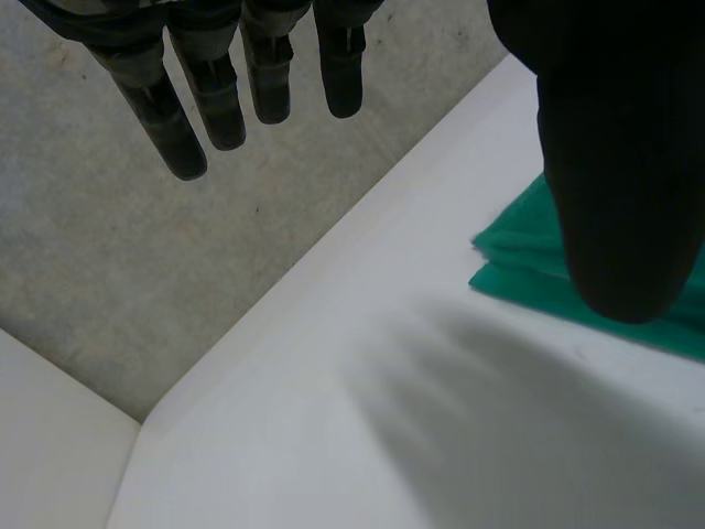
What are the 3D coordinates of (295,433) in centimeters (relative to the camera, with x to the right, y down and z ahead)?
(-4.2, 11.9, 31.1)

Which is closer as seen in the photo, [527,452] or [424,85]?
[527,452]

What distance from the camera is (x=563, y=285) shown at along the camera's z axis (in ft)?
0.753

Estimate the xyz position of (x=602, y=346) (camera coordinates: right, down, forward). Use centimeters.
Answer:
(10.8, 3.4, 18.7)

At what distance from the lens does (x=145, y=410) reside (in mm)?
665

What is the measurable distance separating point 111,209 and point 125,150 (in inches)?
3.30

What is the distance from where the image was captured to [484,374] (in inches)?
8.80

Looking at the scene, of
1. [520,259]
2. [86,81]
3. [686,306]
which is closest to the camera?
[686,306]

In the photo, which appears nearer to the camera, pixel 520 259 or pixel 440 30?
pixel 520 259

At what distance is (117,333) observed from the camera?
24.91 inches

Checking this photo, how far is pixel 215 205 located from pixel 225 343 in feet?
0.662

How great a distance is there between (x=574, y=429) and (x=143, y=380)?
25.42 inches

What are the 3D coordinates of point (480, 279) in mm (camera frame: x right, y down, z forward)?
(83, 7, 281)

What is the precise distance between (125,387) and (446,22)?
0.749 metres

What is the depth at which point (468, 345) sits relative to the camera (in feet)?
0.811

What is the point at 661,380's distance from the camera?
160mm

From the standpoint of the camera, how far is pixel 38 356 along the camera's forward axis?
1.954 ft

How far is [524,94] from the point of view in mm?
491

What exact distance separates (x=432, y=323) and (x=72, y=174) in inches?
21.27

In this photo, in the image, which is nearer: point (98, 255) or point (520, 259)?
point (520, 259)

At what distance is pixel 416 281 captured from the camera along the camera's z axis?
345 millimetres

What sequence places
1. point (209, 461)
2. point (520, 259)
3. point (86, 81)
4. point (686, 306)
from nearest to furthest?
point (686, 306)
point (520, 259)
point (209, 461)
point (86, 81)

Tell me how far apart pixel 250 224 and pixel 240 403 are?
0.307m
